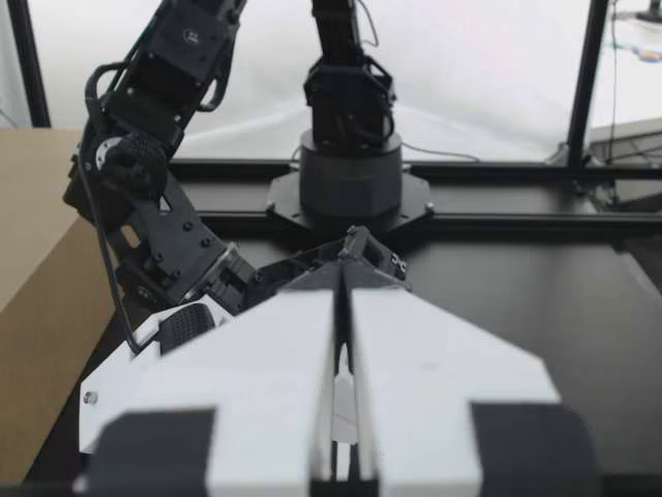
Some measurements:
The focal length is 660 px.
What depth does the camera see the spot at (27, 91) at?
842 millimeters.

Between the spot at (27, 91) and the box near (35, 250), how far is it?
450 millimeters.

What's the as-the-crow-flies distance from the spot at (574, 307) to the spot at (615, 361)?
83 millimeters.

